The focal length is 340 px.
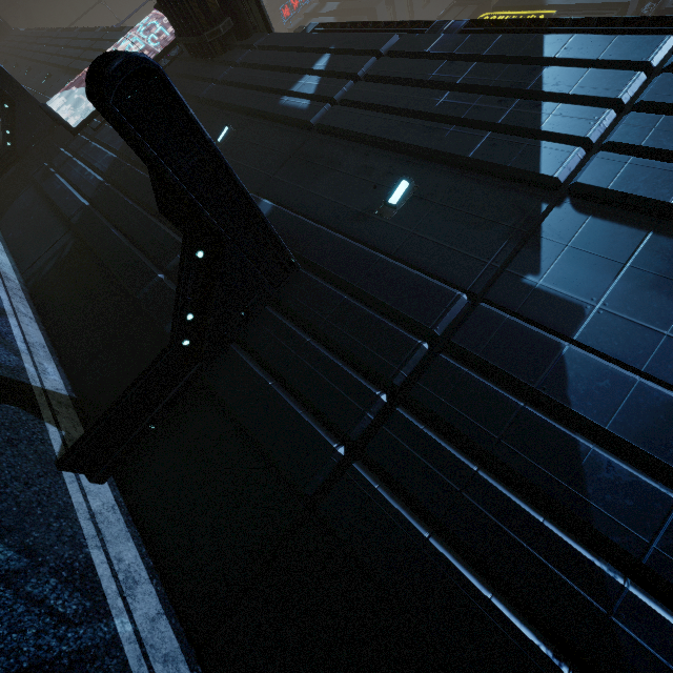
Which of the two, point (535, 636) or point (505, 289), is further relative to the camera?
point (505, 289)

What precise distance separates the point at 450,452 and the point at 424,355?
53.3 inches

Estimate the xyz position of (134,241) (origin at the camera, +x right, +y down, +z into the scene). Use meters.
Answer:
(-5.35, -2.51, 8.89)

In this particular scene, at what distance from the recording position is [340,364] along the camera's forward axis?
5.10 meters

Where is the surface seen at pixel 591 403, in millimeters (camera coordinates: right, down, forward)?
(2855, 748, 3768)

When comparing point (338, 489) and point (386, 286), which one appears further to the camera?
point (386, 286)

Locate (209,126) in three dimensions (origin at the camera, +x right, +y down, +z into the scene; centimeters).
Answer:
(-407, -673, 1080)

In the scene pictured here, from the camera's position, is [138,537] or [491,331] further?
[138,537]

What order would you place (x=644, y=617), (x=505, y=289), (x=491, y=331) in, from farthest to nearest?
1. (x=505, y=289)
2. (x=491, y=331)
3. (x=644, y=617)

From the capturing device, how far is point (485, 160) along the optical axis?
5.90 m

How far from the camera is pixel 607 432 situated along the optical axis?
3621 mm

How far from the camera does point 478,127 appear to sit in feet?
21.1

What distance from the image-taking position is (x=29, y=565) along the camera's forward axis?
145 inches

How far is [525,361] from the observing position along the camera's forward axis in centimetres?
420

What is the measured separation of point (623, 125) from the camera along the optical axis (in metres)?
5.25

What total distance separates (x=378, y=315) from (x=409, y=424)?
175 cm

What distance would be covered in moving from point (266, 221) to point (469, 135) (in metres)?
4.24

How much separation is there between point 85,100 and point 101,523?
18.5 metres

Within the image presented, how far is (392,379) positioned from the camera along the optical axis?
469 centimetres

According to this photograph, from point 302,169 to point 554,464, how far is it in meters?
7.60

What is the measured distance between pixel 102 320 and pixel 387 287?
22.8 ft

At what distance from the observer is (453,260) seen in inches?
215

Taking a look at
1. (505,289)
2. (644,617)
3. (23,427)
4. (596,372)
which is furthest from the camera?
(23,427)
